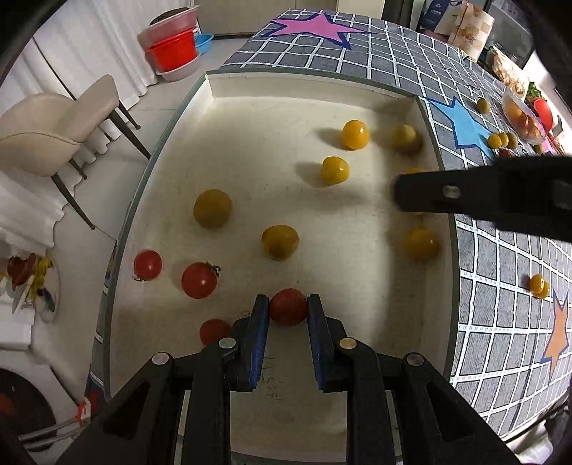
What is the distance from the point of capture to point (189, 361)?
0.224 feet

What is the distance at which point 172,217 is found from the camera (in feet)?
0.487

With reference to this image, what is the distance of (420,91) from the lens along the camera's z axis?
0.655 feet

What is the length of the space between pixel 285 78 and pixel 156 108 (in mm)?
1314

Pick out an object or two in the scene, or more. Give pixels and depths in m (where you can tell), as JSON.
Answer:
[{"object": "grey grid tablecloth", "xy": [508, 286]}, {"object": "red tomato", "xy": [288, 307], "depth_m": 0.113}, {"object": "beige chair", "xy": [47, 129]}, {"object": "cream tray", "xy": [250, 150], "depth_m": 0.164}]

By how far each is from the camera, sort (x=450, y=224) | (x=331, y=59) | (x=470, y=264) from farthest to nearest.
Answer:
(x=331, y=59)
(x=470, y=264)
(x=450, y=224)

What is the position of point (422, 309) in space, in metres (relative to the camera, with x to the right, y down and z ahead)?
(0.092, 0.045, 0.127)

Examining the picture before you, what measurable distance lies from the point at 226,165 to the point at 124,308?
0.426 feet

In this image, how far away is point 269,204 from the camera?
14.9 cm

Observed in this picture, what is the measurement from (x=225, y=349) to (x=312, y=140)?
16.2 centimetres

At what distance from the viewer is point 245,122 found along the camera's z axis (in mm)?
174

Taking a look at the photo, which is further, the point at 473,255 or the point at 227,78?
the point at 227,78

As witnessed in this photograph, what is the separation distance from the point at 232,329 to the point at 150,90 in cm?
175.0

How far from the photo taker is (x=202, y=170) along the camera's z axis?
0.524 feet

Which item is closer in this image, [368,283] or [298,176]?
[368,283]

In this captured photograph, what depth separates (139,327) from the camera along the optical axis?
12.4 cm

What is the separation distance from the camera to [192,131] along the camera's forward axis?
0.556ft

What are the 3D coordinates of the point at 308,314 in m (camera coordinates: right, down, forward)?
(0.010, 0.037, 0.110)
